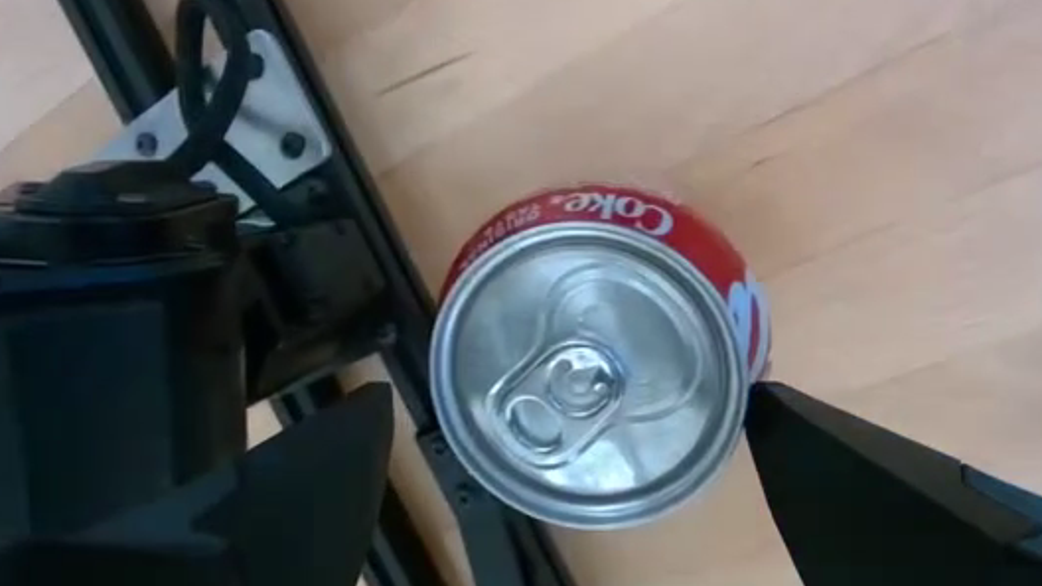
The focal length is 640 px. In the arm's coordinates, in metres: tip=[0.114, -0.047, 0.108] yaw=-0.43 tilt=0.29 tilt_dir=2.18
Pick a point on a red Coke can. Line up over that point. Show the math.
Red Coke can: pixel (593, 362)
Spot straight below the gripper: (569, 405)
Offset right in the picture ≈ 0.004 m
Offset up in the picture ≈ 0.008 m
Picture right, in the arm's axes = (cos(yaw), sin(yaw)) = (cos(-0.43), sin(-0.43)) = (0.909, -0.417)
Picture up, in the arm's axes = (-sin(yaw), cos(yaw)) = (0.417, 0.909)
Move = offset right × picture right + offset up × picture up = 0.004 × (0.909, -0.417) + 0.008 × (0.417, 0.909) = (0.007, 0.006) m
Goal = tip + move = (0.114, -0.047) + (0.007, 0.006) = (0.121, -0.041) m
Distance to move = √(0.007² + 0.006²) = 0.009 m
Lined up already (within 0.02 m)? 0.009 < 0.02, so yes
